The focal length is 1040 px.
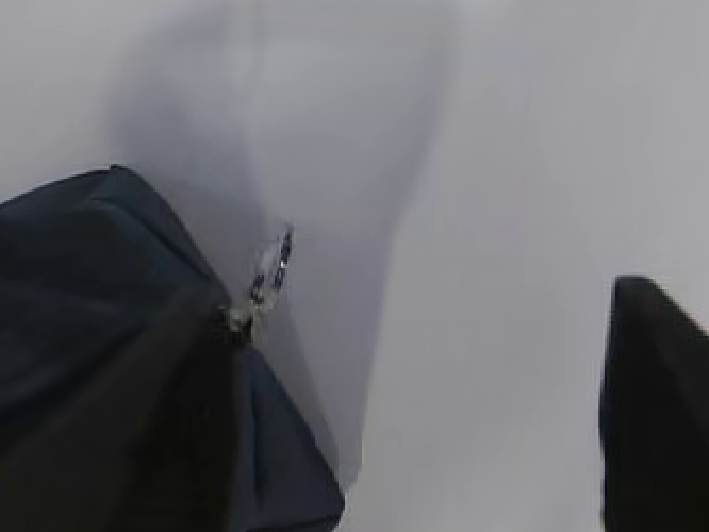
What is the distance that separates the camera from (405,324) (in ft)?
1.142

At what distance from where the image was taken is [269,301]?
351 millimetres

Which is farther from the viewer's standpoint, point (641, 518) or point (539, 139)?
point (539, 139)

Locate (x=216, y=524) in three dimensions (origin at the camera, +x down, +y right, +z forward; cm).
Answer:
(2.7, -1.4, 11.7)

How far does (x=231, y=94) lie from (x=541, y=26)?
10.8 cm

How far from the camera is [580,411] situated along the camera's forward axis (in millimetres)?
342

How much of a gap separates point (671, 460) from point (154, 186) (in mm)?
286

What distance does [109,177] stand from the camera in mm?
348

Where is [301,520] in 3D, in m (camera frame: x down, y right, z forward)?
(0.074, -0.015, 0.324)

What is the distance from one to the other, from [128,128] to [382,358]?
116mm

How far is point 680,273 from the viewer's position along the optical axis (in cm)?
33.6

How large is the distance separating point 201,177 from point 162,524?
0.268 m

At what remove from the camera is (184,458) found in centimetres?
10.2

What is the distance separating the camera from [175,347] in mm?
102

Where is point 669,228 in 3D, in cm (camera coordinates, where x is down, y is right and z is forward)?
(-1.2, 10.3, 33.6)

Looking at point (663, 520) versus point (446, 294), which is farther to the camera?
point (446, 294)

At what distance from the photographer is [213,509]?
115 millimetres

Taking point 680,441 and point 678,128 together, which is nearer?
point 680,441

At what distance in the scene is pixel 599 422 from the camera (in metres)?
0.340

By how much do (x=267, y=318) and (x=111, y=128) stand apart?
3.33 inches

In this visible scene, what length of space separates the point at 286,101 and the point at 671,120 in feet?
0.424
